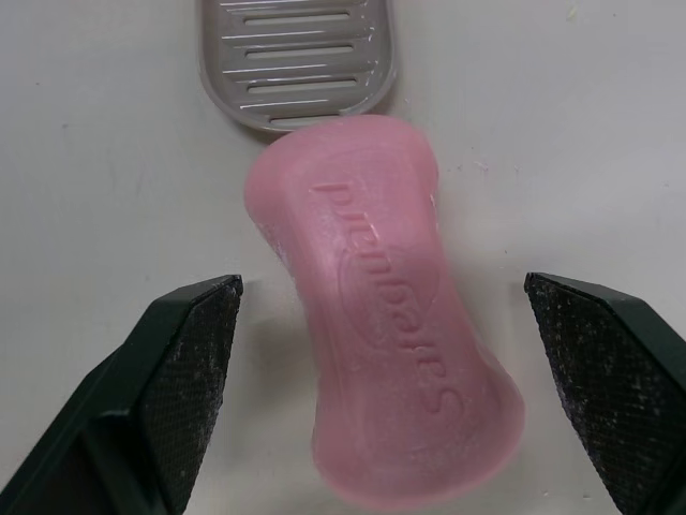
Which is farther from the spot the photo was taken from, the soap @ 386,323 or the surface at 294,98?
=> surface at 294,98
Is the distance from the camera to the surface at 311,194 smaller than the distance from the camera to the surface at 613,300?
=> no
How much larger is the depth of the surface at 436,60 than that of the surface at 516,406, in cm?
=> 5.7
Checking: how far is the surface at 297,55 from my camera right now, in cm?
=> 13.5
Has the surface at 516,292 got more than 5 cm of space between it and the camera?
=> yes
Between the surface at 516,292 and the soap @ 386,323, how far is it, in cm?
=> 5.2
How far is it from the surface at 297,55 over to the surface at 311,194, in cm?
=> 6.4
